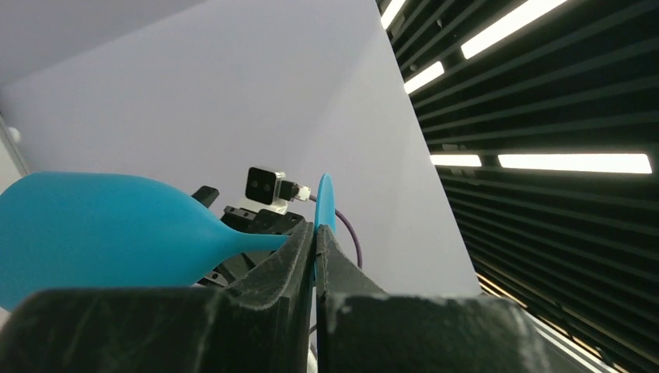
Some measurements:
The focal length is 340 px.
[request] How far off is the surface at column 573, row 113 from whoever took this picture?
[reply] about 1937 millimeters
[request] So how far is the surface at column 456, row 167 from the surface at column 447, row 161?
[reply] about 132 millimeters
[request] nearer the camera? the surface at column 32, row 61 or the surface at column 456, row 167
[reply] the surface at column 32, row 61
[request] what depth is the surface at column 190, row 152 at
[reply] about 848 millimeters
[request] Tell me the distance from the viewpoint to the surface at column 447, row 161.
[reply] about 3465 millimeters
